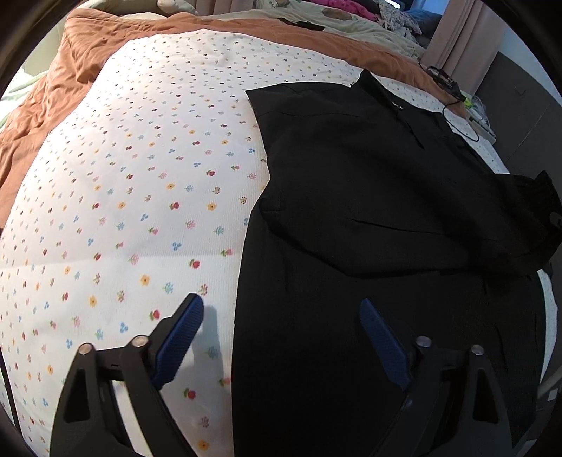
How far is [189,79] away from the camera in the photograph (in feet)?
0.914

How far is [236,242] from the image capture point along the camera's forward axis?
6.18 inches

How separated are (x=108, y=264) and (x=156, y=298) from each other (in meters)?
0.052

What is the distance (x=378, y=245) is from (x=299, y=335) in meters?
0.089

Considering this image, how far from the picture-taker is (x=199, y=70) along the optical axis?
0.299 metres

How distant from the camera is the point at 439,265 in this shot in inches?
5.91

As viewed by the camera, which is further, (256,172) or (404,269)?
(256,172)

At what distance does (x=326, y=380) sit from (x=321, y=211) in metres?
0.118

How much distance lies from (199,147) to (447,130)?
18.67 inches

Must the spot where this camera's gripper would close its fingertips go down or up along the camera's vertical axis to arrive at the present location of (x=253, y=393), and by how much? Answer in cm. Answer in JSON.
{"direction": "down", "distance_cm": 5.4}

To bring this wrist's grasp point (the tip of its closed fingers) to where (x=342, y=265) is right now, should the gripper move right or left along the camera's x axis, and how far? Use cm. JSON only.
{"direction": "right", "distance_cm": 4.4}

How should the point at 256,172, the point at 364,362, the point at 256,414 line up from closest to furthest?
1. the point at 256,414
2. the point at 364,362
3. the point at 256,172

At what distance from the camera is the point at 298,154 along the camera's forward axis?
187 mm

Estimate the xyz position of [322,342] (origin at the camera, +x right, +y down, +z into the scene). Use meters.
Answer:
(0.027, 0.065, 0.119)

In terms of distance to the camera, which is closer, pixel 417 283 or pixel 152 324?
pixel 152 324

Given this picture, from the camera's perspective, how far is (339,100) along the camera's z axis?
275 mm

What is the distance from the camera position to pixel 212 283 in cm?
13.7

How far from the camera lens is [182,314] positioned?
0.296 feet

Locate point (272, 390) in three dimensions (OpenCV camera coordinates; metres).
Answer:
(-0.004, 0.088, 0.100)

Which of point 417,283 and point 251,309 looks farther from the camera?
point 417,283

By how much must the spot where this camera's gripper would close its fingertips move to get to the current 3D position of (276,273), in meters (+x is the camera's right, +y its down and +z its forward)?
(-0.002, -0.011, 0.007)

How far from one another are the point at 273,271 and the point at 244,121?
0.645 feet

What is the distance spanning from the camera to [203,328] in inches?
4.76

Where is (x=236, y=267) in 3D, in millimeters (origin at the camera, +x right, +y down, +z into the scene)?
(-30, 21, 146)

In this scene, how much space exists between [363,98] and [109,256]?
16.25 inches

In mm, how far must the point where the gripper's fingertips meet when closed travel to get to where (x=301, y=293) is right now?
15

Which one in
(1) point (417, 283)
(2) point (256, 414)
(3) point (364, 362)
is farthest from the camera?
(1) point (417, 283)
